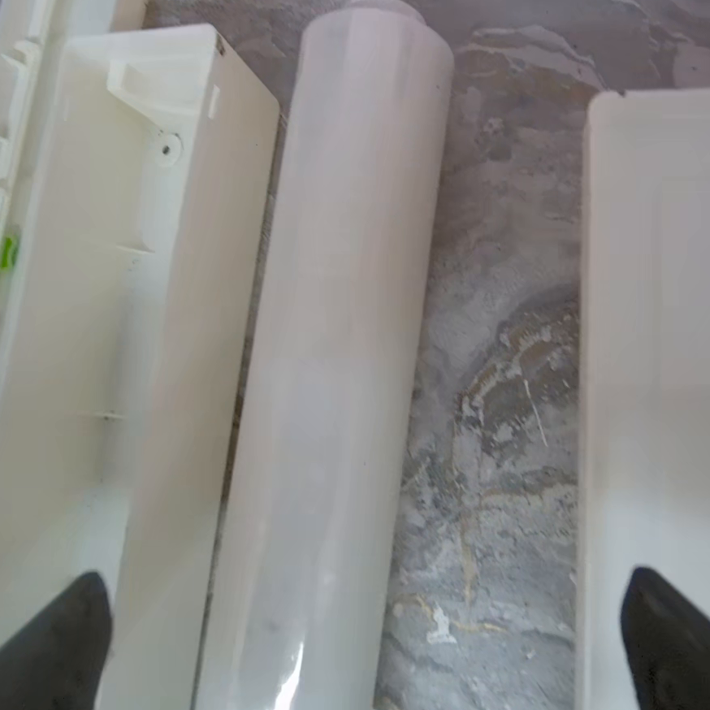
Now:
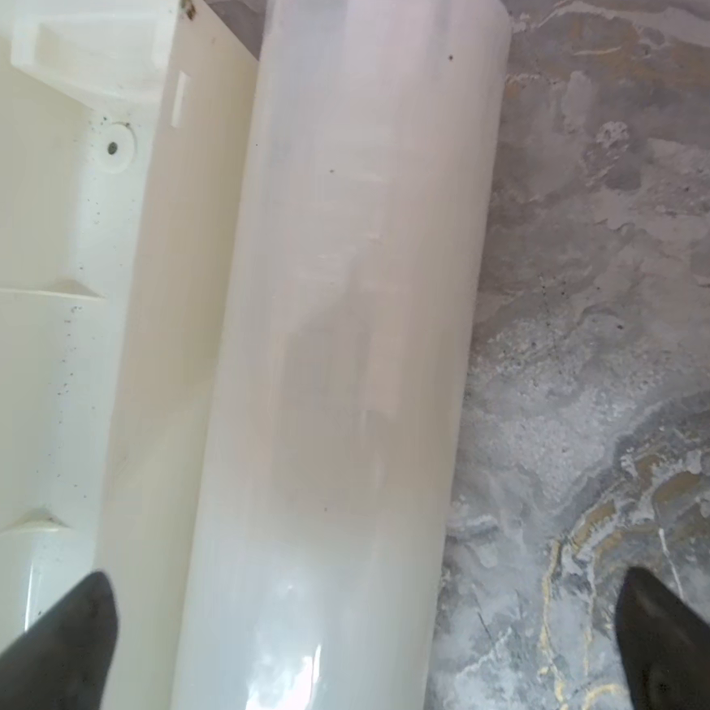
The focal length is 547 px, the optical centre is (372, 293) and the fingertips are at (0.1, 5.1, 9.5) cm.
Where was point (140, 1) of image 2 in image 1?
[190, 47]
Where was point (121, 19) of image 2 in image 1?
[178, 59]
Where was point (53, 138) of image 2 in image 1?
[128, 143]
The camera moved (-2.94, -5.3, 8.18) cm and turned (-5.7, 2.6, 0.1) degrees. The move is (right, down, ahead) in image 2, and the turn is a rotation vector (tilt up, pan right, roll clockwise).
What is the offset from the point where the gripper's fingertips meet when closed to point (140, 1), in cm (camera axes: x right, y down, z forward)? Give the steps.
Match in image 1: (190, 47)
Lens distortion: small, but non-square pixels can throw off triangulation
Depth ≈ 14.3 cm
Right of the camera ≈ -6.1 cm
Down from the camera ≈ -7.1 cm
From the fingertips = (right, down, depth) - fingertips = (-6.1, -7.1, 14.3) - (0.1, 5.1, 9.5) = (-6.2, -12.2, 4.8) cm
Would the fingertips close on that exact spot? no
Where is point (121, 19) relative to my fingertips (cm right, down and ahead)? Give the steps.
Match in image 1: (178, 59)
Lens distortion: small, but non-square pixels can throw off triangulation
Depth ≈ 15.0 cm
Right of the camera ≈ -6.9 cm
Down from the camera ≈ -7.0 cm
From the fingertips = (right, down, depth) - fingertips = (-6.9, -7.0, 15.0) - (0.1, 5.1, 9.5) = (-7.0, -12.1, 5.5) cm
Would the fingertips close on that exact spot? no
